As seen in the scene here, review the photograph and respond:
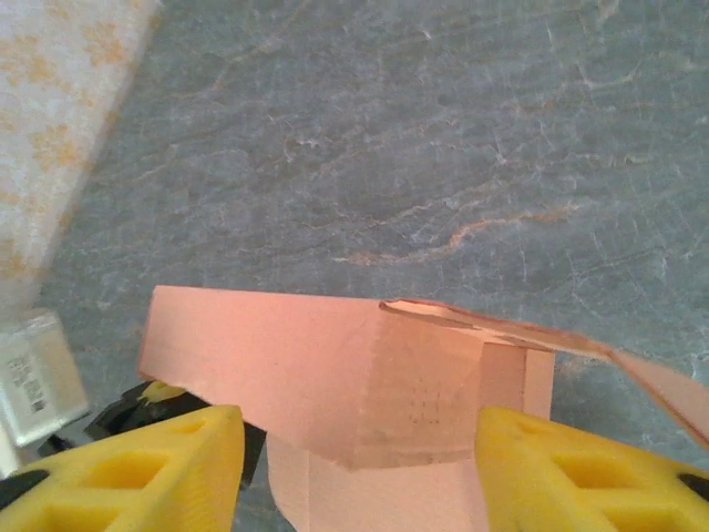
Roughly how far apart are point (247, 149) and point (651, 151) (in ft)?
1.10

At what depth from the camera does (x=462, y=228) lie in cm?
31.6

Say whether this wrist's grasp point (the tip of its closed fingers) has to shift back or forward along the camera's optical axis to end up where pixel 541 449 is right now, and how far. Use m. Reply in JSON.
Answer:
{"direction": "back", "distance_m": 0.023}

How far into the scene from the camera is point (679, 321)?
9.82 inches

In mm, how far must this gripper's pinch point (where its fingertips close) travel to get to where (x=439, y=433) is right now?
32

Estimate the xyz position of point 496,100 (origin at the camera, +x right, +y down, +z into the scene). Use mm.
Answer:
(106, -125, 333)

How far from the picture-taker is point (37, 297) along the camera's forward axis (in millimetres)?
491

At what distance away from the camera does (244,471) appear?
0.19 metres

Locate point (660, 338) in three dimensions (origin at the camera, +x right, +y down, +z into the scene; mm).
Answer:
(177, 45, 251)

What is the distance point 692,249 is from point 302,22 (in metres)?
0.40

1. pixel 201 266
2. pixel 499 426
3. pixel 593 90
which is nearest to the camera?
pixel 499 426

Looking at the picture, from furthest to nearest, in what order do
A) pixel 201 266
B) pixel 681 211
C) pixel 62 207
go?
pixel 62 207, pixel 201 266, pixel 681 211

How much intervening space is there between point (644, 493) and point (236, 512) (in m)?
0.33

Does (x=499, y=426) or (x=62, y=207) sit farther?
(x=62, y=207)

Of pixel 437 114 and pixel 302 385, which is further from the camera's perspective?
pixel 437 114

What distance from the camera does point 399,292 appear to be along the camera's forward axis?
12.66 inches

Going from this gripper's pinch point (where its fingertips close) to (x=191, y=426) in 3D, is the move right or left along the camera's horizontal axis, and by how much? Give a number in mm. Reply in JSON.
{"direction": "left", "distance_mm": 32}

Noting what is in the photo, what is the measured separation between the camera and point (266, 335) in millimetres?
131

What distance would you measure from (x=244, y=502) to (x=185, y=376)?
0.21 metres

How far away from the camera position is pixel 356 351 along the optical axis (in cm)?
10.4

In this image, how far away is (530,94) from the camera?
0.32 meters

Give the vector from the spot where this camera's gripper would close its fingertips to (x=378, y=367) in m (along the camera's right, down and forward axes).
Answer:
(0.004, -0.011, 0.008)

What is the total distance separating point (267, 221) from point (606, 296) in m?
0.27

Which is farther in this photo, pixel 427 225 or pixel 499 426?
pixel 427 225

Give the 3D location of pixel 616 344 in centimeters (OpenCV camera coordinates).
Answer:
(15.5, 4.9, 25.9)

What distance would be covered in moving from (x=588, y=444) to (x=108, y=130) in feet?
2.06

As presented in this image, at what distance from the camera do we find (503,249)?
300 mm
